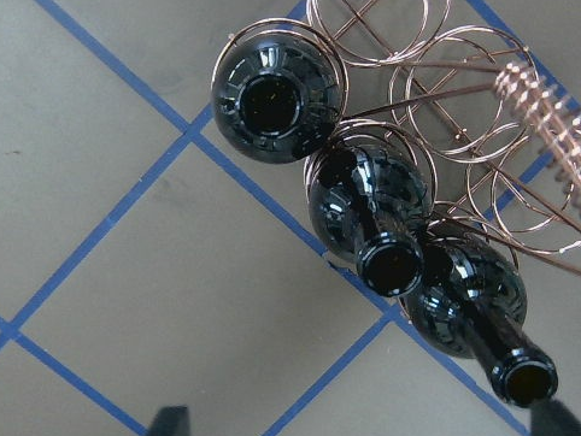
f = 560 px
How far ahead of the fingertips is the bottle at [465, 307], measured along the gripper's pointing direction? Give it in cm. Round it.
Roughly 15 cm ahead of the tips.

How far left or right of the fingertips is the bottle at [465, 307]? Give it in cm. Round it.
Maybe 7 cm to the right.

